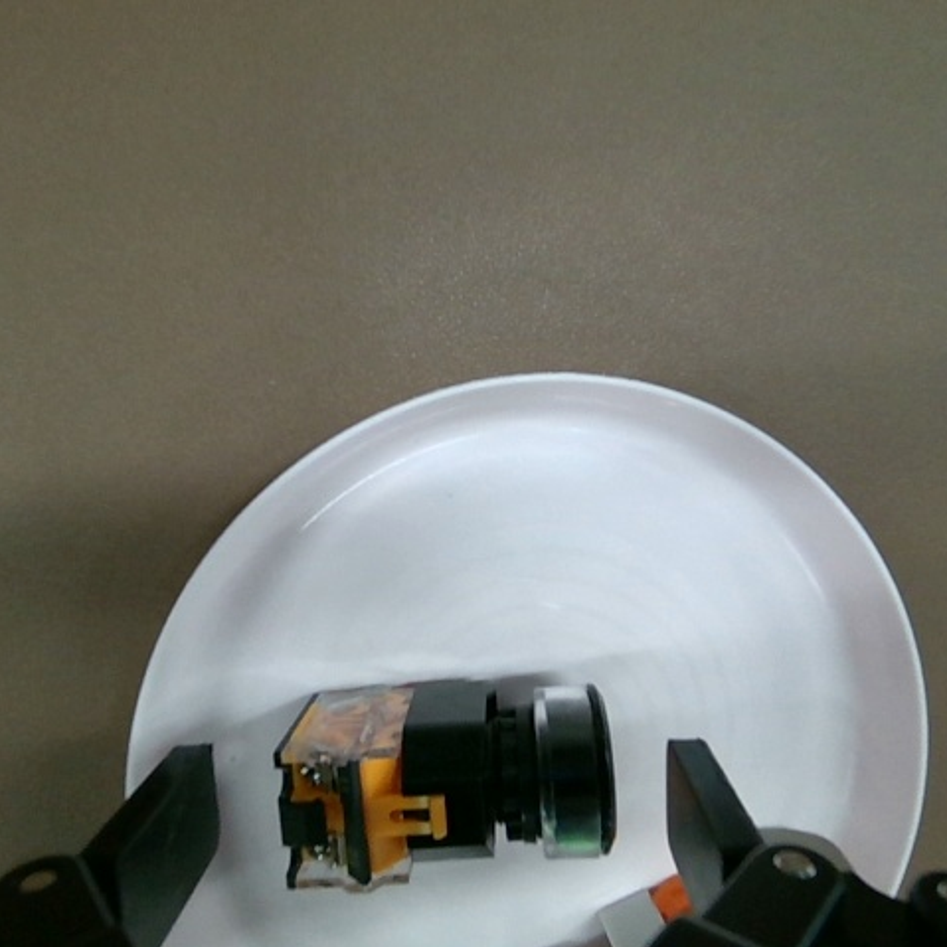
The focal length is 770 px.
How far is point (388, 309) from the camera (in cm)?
17.8
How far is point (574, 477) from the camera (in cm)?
18.1
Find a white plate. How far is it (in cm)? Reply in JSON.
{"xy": [558, 528], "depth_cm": 18.3}
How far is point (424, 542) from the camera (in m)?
0.178
